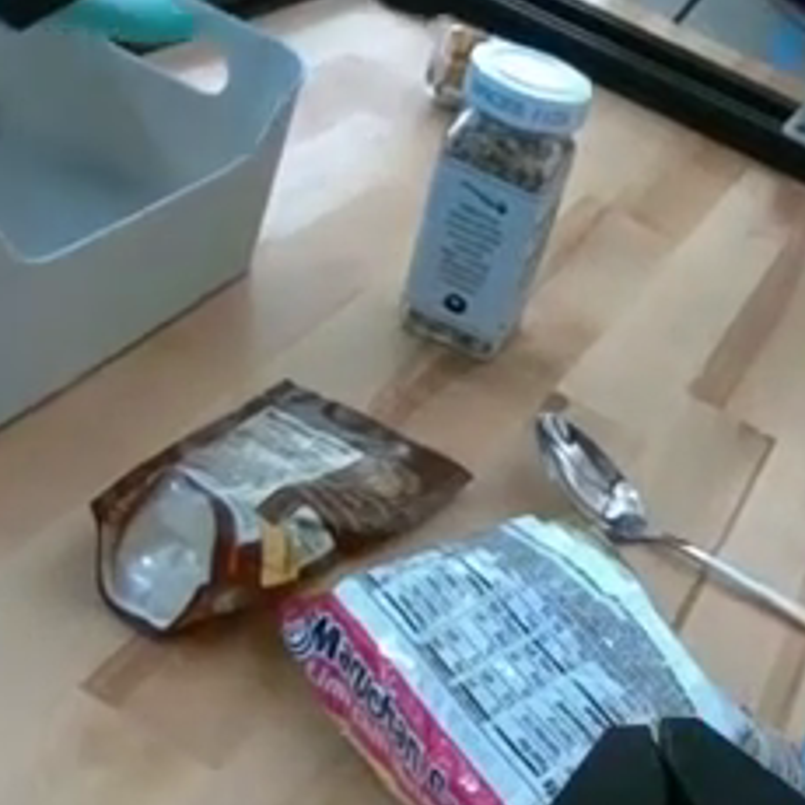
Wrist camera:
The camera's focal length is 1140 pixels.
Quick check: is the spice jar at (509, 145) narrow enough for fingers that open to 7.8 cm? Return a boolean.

true

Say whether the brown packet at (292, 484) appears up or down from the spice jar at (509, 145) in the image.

down

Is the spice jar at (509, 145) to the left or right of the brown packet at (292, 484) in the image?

right

